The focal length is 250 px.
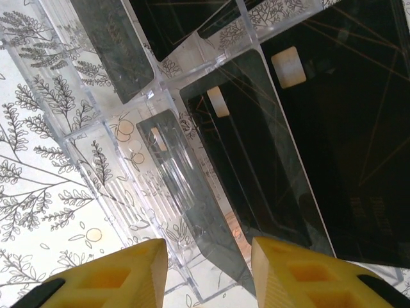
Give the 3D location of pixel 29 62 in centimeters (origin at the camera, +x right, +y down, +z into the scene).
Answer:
(-9.7, -5.0, 13.5)

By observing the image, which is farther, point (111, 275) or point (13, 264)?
point (13, 264)

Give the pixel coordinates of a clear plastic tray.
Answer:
(97, 167)

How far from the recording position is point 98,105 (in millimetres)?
146

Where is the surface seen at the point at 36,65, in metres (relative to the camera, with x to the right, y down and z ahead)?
(-0.093, -0.049, 0.136)

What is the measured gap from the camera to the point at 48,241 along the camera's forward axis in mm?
148

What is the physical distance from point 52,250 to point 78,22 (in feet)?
0.440

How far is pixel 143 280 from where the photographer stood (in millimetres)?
64

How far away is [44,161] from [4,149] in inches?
0.80

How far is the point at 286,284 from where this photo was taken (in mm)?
60

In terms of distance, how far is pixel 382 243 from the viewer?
0.087m

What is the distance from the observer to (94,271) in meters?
0.069

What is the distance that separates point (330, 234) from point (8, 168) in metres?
0.166

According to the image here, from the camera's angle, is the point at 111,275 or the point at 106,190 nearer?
the point at 111,275

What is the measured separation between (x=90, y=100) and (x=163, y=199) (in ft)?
0.244

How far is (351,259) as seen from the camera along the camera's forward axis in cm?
9.6

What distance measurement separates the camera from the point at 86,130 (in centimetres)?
14.6

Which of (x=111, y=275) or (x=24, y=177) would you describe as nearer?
(x=111, y=275)
